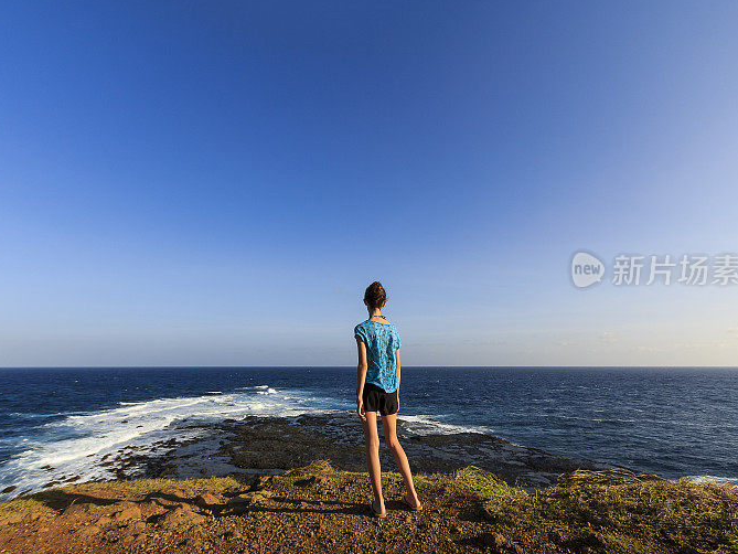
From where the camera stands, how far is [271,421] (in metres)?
31.5

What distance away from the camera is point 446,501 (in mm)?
5308

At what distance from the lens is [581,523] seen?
4.58 metres

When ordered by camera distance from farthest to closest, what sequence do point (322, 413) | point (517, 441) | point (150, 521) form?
point (322, 413) → point (517, 441) → point (150, 521)

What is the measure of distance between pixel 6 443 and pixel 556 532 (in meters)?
33.8

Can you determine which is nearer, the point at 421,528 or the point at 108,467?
the point at 421,528

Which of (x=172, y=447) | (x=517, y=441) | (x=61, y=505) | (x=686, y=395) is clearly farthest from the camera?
(x=686, y=395)

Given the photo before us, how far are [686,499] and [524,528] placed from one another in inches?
114

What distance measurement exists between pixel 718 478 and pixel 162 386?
8650 cm

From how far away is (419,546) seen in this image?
13.2ft

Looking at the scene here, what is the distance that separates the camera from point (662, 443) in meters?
26.4

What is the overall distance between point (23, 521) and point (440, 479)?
6668 millimetres

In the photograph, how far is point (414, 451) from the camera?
21299 mm

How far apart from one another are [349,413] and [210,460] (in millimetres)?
19219

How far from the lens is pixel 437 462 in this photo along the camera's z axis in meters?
19.3

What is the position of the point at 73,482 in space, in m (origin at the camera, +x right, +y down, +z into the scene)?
(-12.71, 9.01, 15.44)

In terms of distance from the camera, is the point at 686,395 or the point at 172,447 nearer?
the point at 172,447

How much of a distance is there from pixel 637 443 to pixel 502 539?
30848 mm

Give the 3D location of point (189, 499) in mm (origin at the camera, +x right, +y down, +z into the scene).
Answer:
(-3050, 3841, 6067)

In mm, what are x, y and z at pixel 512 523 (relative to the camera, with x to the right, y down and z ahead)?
(1869, 3249, 4558)

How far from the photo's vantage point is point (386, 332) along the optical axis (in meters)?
4.88

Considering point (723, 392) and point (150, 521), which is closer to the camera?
point (150, 521)

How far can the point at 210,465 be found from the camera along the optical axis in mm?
18574
